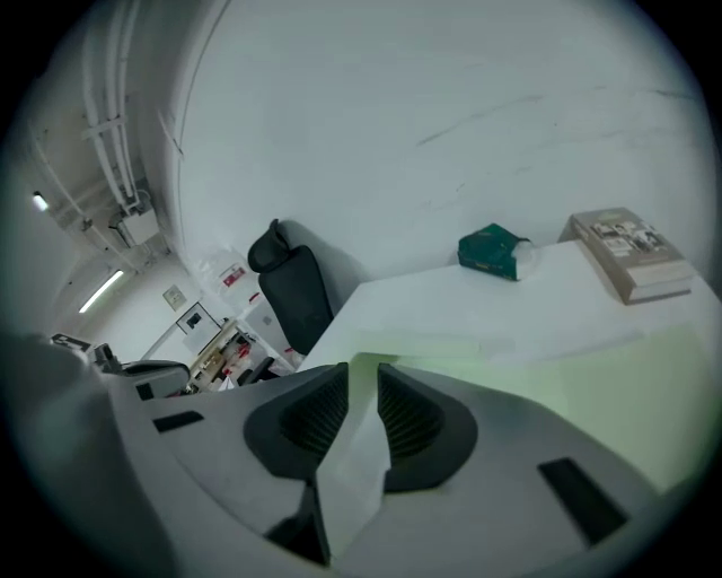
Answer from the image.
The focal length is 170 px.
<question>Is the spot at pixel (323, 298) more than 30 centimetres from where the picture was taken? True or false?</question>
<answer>true</answer>
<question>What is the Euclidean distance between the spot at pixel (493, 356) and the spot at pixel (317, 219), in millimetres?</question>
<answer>They're about 646 millimetres apart.</answer>
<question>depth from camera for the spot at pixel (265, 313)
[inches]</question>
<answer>I'd estimate 46.2 inches.</answer>
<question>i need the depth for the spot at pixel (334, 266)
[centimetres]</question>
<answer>I'd estimate 72.7 centimetres.</answer>
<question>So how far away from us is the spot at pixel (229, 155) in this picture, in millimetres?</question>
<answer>568 millimetres from the camera.</answer>
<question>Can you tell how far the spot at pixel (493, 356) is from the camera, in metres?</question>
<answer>Around 0.206 metres.</answer>
